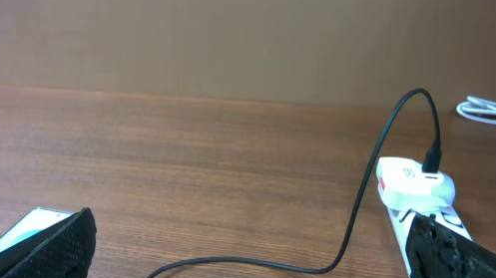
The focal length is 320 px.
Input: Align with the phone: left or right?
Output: left
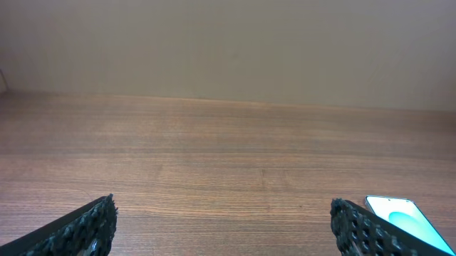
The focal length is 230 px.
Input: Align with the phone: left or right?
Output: right
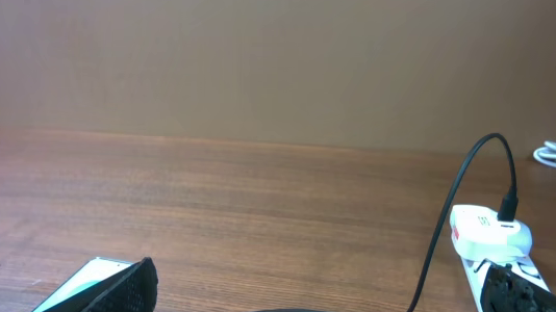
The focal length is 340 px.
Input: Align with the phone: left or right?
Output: left
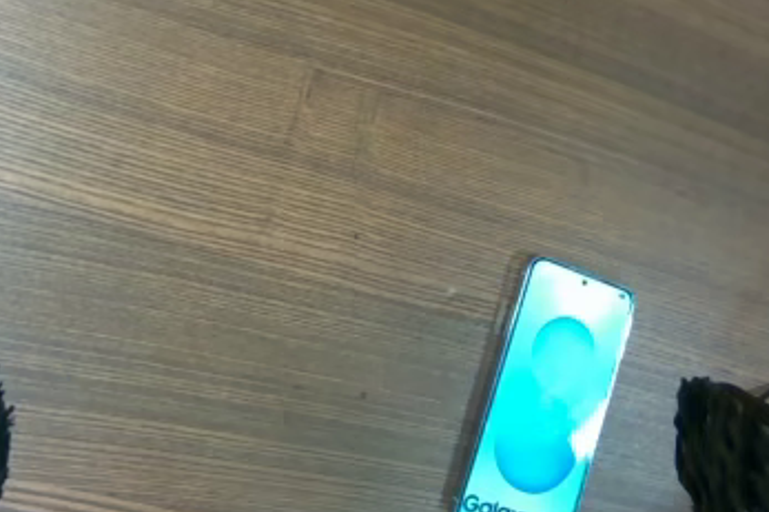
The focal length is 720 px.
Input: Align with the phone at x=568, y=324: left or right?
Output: right
